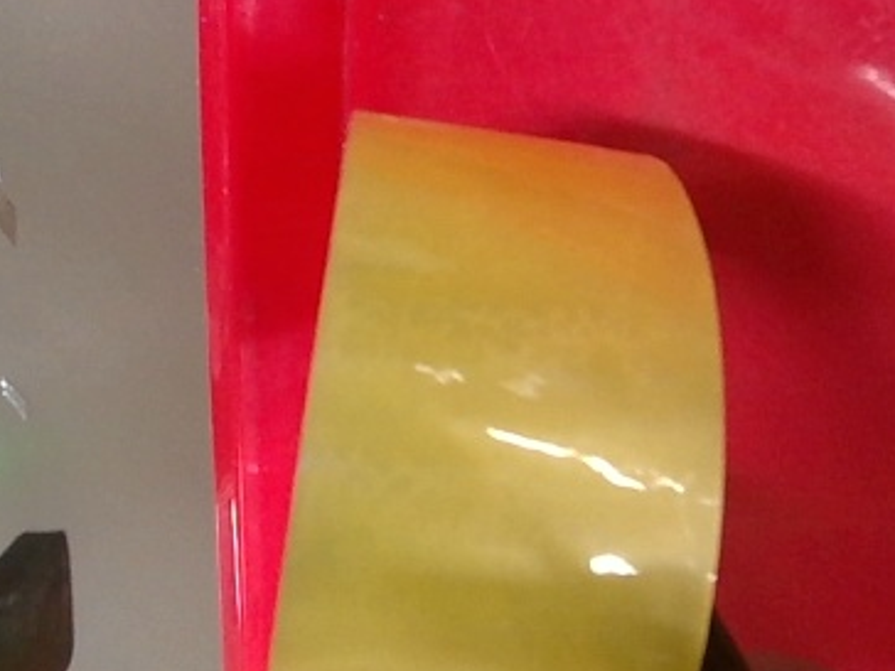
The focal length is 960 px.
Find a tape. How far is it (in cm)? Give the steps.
Location: (488, 460)
Opposite edges: (301, 455), (720, 511)
Size in the image = √((720 − 301)² + (511 − 455)²) = 423 px
Actual size ≈ 5.0 cm
Depth = focal length × actual size ÷ size in the image = 960 × 5.0 ÷ 423 = 11.3 cm
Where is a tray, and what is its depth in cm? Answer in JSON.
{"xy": [856, 114], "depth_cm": 15.5}
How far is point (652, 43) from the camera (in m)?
0.180
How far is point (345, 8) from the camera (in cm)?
24.2
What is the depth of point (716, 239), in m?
0.179
